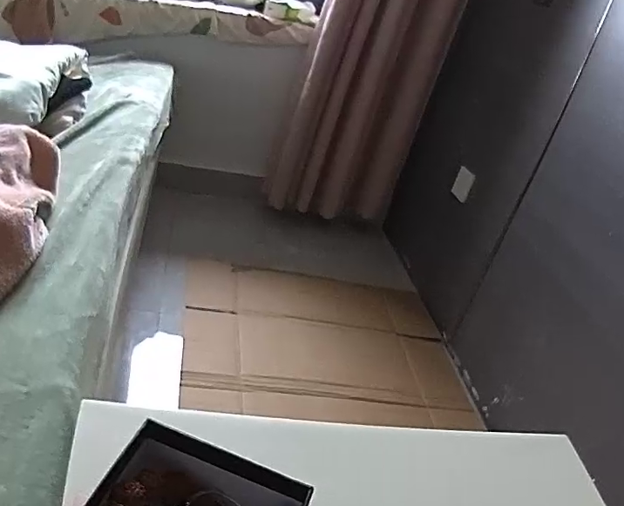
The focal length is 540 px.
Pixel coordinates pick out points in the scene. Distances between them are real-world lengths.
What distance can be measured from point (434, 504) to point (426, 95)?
1533mm

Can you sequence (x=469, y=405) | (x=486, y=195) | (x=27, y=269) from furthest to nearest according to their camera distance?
1. (x=486, y=195)
2. (x=469, y=405)
3. (x=27, y=269)

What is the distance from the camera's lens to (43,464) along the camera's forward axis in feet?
0.98

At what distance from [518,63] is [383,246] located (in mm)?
791

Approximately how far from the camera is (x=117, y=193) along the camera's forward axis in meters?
0.70

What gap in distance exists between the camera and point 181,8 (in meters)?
1.53

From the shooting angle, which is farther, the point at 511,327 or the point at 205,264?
the point at 205,264

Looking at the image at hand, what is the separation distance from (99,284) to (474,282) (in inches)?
40.10

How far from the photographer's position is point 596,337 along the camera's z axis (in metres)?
0.88

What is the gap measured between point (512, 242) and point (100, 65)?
1.16 m

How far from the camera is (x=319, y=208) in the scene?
178.6 centimetres

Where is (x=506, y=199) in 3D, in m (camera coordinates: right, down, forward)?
(0.466, -0.148, 1.253)

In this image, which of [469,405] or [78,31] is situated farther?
[78,31]

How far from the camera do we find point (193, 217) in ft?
5.47

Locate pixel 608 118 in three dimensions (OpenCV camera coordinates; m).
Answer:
(0.578, -0.310, 0.947)

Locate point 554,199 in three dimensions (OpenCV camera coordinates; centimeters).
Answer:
(51.3, -13.9, 107.9)

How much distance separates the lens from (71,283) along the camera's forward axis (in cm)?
48.5

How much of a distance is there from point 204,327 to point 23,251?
0.76 m

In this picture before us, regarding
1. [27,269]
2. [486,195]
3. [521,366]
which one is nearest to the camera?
[27,269]

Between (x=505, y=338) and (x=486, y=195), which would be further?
(x=486, y=195)

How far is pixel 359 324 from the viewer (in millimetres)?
1372

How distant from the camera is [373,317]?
4.652 feet

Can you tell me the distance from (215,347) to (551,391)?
70.8 centimetres
